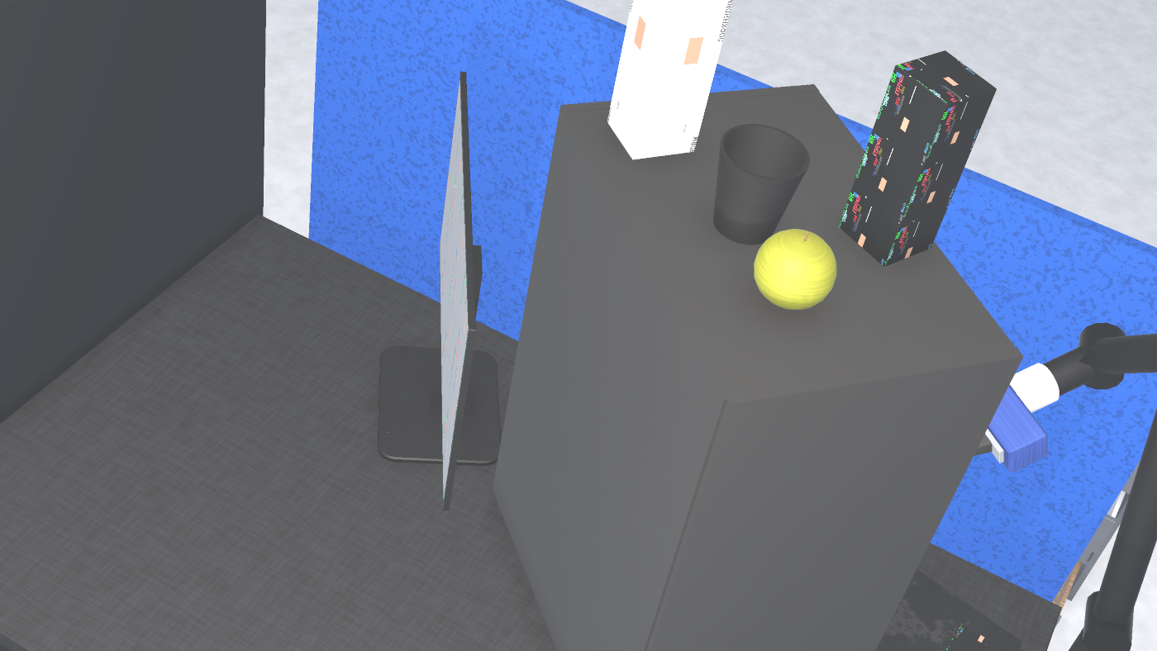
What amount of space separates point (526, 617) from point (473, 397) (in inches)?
14.66

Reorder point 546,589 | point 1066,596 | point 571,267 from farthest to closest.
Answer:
point 1066,596 > point 546,589 > point 571,267

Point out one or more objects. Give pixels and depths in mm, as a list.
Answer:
- box (916, 156): 1391 mm
- cup (752, 195): 1413 mm

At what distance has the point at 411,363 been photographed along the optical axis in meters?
2.147

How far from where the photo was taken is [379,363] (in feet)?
7.026

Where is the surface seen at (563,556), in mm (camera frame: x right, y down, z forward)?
(-18, 275, 1766)

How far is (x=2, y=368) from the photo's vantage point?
1911 mm

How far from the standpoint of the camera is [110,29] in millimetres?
1811

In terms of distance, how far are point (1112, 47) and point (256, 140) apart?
3.517 m

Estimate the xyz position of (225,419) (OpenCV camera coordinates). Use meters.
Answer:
(-0.482, 0.128, 2.028)

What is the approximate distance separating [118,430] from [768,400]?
1.034 metres

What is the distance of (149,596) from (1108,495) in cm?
130.1

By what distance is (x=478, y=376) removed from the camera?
214.8cm

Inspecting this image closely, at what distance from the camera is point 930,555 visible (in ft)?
6.712

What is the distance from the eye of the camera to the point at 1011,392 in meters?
1.746

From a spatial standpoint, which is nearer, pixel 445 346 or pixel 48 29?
pixel 48 29

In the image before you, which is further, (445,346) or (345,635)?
(445,346)

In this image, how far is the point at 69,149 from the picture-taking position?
184.0cm
